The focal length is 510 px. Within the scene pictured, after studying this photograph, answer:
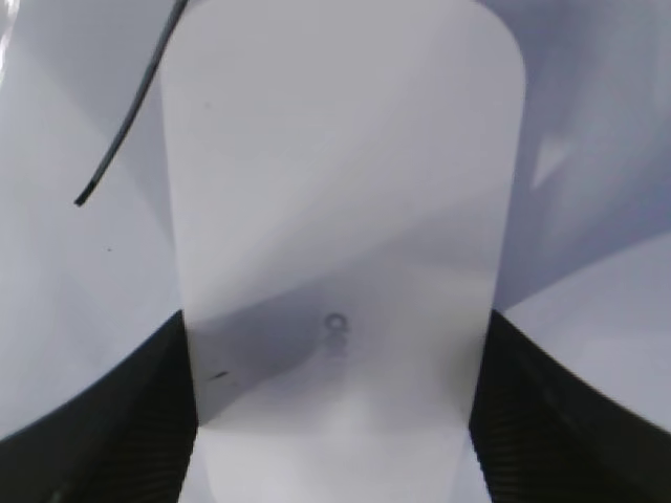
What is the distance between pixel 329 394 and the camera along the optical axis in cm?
11.1

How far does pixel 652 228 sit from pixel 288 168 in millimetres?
102

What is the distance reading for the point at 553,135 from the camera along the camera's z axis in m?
0.13

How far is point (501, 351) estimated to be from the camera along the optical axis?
9.8cm

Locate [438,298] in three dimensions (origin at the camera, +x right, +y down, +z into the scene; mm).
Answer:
(20, 13, 101)

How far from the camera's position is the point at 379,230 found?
0.311 feet

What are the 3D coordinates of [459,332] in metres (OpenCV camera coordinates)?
(0.025, 0.020, 0.105)

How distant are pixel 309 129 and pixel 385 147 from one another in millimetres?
13

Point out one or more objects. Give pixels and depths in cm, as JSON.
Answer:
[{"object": "eraser", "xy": [341, 253], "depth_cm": 9.6}]

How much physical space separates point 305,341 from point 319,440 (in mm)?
28

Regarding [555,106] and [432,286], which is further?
[555,106]

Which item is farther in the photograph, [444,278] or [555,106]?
[555,106]

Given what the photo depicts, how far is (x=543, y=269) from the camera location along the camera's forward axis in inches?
5.70

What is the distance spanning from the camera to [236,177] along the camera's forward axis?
3.58 inches

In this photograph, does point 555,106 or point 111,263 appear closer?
point 555,106

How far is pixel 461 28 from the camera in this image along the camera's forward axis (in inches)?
3.25

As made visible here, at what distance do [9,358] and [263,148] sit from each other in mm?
152

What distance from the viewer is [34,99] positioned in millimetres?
137
